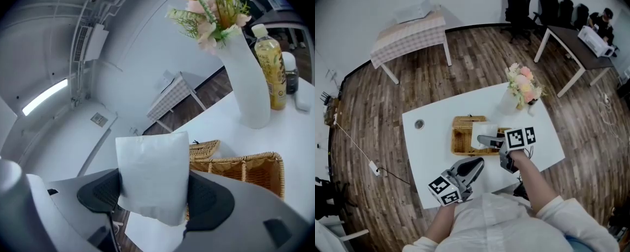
i need the depth for point (86,131)
(Unit: cm)
215 cm

i need the depth for the tissue pack near (155,177)
(Unit: cm)
6 cm

i need the depth for point (146,55)
(Unit: cm)
168 cm

i need the depth for point (85,97)
(Unit: cm)
246 cm

i need the depth for point (134,90)
(Unit: cm)
241 cm

